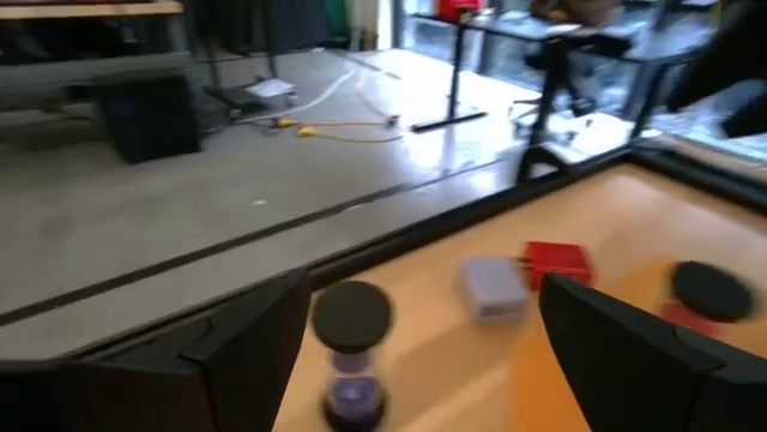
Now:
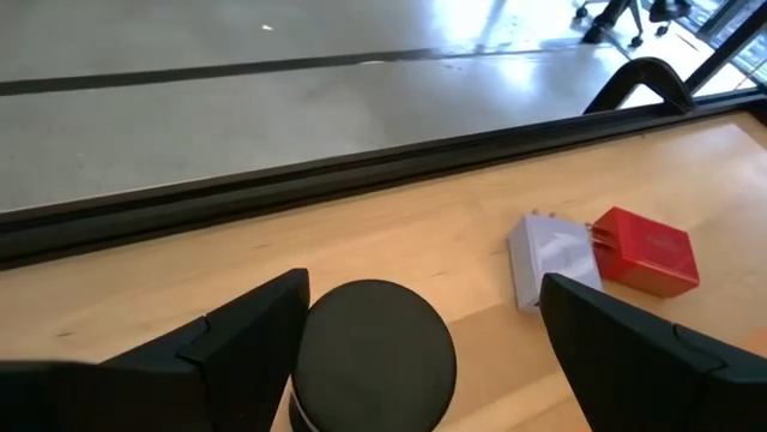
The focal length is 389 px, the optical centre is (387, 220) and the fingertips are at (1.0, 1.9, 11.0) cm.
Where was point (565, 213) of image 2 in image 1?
[495, 254]
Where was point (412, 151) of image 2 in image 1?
[377, 242]
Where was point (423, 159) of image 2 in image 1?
[384, 244]
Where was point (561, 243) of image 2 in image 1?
[491, 273]
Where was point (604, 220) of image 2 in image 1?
[525, 251]
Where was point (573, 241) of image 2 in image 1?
[501, 270]
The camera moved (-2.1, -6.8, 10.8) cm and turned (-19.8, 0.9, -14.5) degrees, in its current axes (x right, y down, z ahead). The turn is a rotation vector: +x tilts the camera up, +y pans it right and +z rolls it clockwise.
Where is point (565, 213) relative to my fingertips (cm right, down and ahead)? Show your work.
Match in image 1: (495, 254)
Lens distortion: small
With the camera's turn undone = (495, 254) rotated by (19.8, -0.9, 14.5) degrees = (495, 145)
Disparity in x = 495 - 565 = -70 px
Pixels from centre = 495 - 387 = 108 px
Depth = (focal length * move right - pixels from centre * move ahead) / disparity = (389 * (-2.1) - 108 * 10.8) / (-70) = (-816.9 - 1166.4) / (-70) = -1983.3 / (-70) = 28.3 cm
Right of the camera = (x - centre x) * depth / focal length = (565 - 387) * 28.3 / 389 = 12.9 cm
Down from the camera = (y - centre y) * depth / focal length = (213 - 220) * 28.3 / 389 = -0.5 cm
Offset = (right, down, depth) - fingertips = (12.9, -0.5, 28.3) - (1.0, 1.9, 11.0) = (11.9, -2.4, 17.3) cm
If I closed now, would that point be between the fingertips? no
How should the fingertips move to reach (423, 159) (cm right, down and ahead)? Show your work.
Match in image 1: (384, 244)
Lens distortion: small
With the camera's turn undone = (384, 244) rotated by (19.8, -0.9, 14.5) degrees = (389, 106)
Disparity in y = 106 - 159 = -53 px
Pixels from centre = 106 - 220 = -114 px
Depth = (focal length * move down - pixels from centre * move ahead) / disparity = (389 * (-6.8) - (-114) * 10.8) / (-53) = (-2645.2 - (-1231.2)) / (-53) = -1414 / (-53) = 26.7 cm
Right of the camera = (x - centre x) * depth / focal length = (423 - 387) * 26.7 / 389 = 2.5 cm
Down from the camera = (y - centre y) * depth / focal length = (159 - 220) * 26.7 / 389 = -4.2 cm
Offset = (right, down, depth) - fingertips = (2.5, -4.2, 26.7) - (1.0, 1.9, 11.0) = (1.5, -6.1, 15.7) cm
If I closed now, would that point be between the fingertips? no
